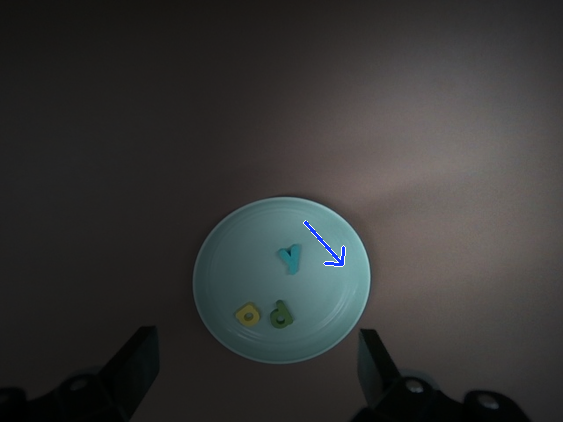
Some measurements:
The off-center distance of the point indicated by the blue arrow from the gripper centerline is 8.2 cm to the right.
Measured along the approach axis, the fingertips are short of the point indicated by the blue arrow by 23.1 cm.
